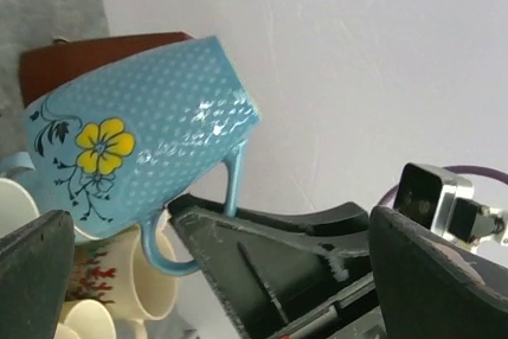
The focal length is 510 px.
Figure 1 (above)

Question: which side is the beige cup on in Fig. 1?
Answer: left

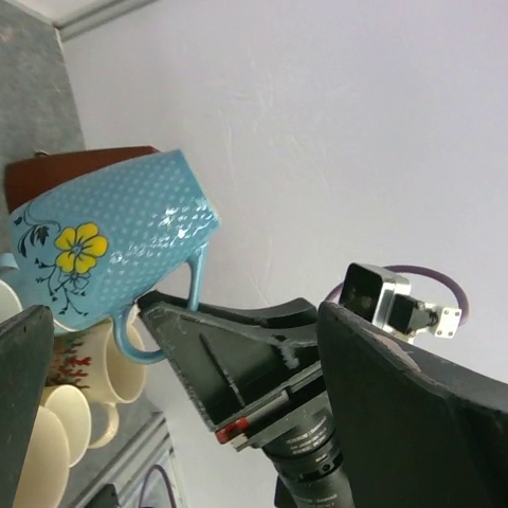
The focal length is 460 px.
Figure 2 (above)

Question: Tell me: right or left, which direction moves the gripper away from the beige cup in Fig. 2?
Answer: right

